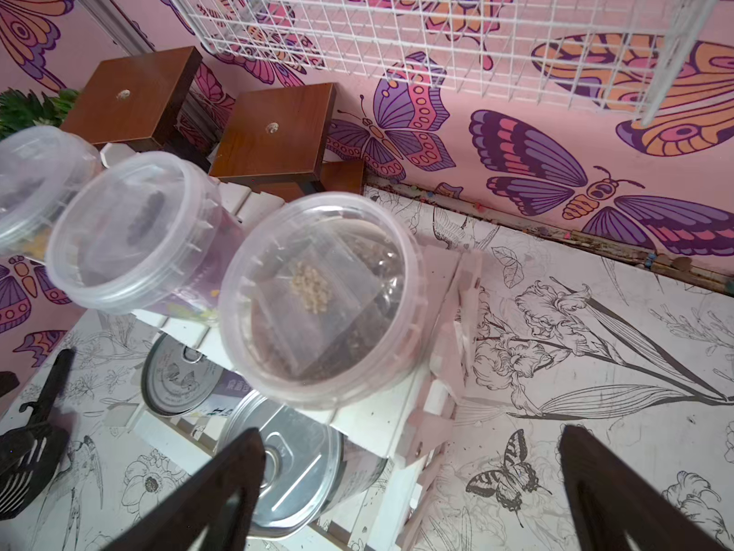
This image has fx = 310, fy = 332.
<question>Find the gripper displacement, left-right and up-down in the camera view, that aligns it with the can at x=321, y=469. In cm, please.</question>
<answer>Left 5.0 centimetres, then down 7.6 centimetres.</answer>
<question>How far must you still advance to be level with the can at x=321, y=469 in cm?</question>
<answer>4.2 centimetres.</answer>
